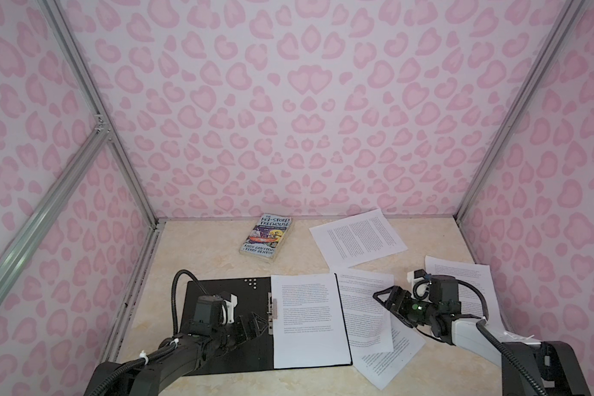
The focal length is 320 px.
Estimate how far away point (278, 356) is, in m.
0.880
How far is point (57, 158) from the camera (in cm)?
78.7
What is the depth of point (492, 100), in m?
0.928
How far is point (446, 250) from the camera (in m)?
1.139
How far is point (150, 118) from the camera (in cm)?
96.4
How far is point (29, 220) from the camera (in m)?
0.686
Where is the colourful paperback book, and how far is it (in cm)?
(264, 239), 113.3 cm
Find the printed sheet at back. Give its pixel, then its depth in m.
(364, 236), 1.181 m
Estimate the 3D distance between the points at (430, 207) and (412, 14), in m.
0.673
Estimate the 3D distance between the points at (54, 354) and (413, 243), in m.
1.115
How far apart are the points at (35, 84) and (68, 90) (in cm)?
11.0
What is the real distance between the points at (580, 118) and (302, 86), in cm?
68.5
